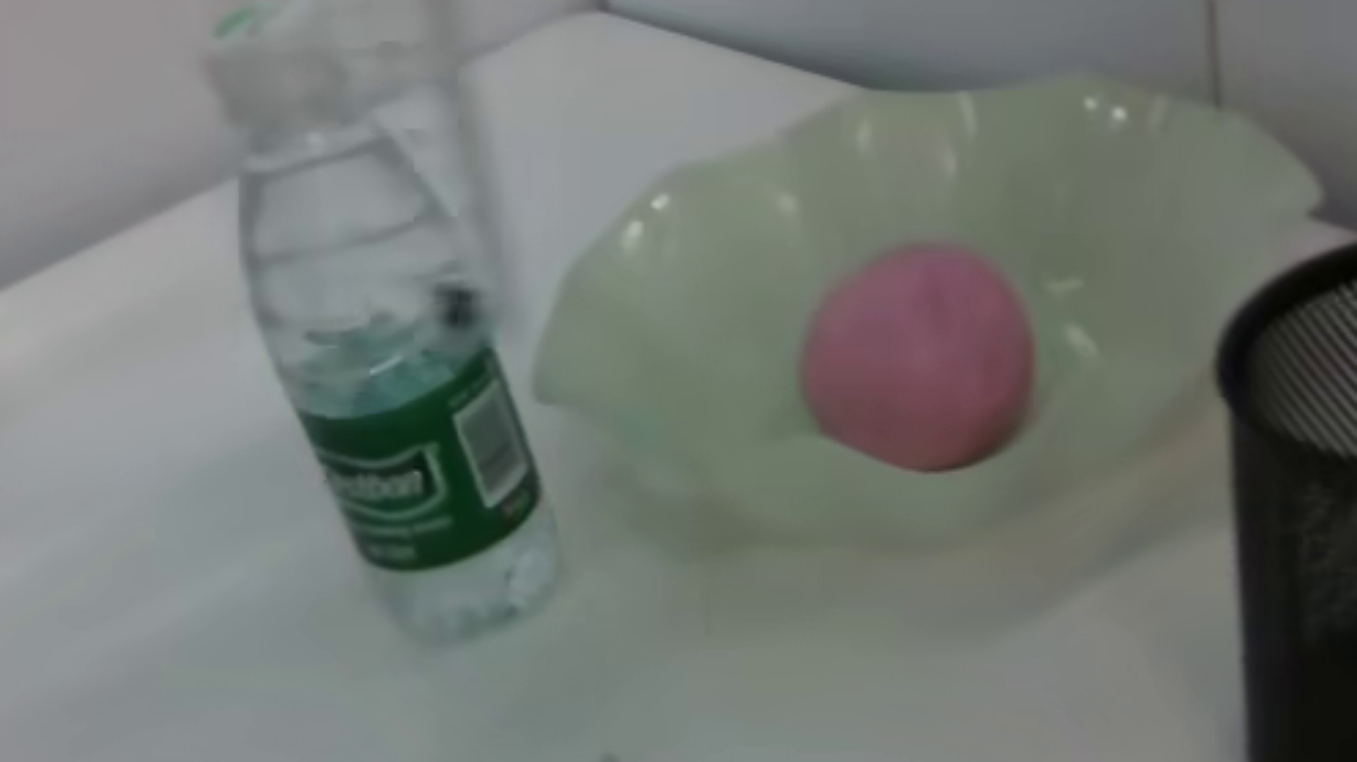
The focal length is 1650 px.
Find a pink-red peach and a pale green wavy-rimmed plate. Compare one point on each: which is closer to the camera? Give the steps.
Pink-red peach: at (919, 357), depth ~ 45.1 cm
Pale green wavy-rimmed plate: at (1160, 119), depth ~ 50.6 cm
Comparison: 45.1 < 50.6
Closer to the camera: pink-red peach
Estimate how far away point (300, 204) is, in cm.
42.3
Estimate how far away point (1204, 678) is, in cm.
39.4
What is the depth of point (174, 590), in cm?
56.1
